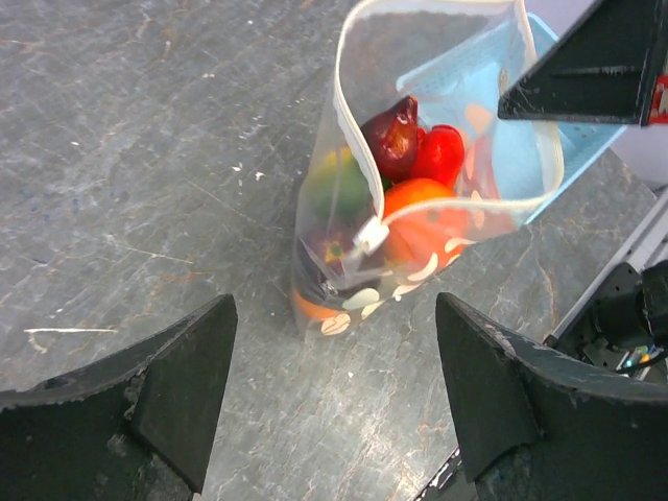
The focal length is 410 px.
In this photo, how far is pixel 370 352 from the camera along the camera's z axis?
41.1cm

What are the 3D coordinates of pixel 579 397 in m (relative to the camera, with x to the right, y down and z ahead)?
(0.036, 0.022, 0.061)

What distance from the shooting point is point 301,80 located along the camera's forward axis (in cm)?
51.1

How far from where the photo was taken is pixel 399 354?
1.375ft

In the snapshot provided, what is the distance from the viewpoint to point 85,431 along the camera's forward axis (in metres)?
0.060

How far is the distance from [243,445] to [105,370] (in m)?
0.306

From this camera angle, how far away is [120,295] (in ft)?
1.200

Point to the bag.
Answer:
[418, 209]

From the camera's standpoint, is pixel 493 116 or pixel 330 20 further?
pixel 330 20

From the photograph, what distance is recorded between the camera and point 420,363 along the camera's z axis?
0.422 metres

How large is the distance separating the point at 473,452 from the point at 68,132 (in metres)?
0.462

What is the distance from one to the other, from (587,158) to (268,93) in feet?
1.321

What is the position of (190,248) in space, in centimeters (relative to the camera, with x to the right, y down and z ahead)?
(-14.7, -0.1, 39.8)

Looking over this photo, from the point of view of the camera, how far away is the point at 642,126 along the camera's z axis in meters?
0.186

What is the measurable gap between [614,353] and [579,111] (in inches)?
15.48

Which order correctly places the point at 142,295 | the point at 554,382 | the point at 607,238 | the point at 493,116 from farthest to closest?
the point at 607,238, the point at 142,295, the point at 493,116, the point at 554,382

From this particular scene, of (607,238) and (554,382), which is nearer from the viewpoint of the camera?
(554,382)

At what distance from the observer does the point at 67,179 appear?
38.9 cm
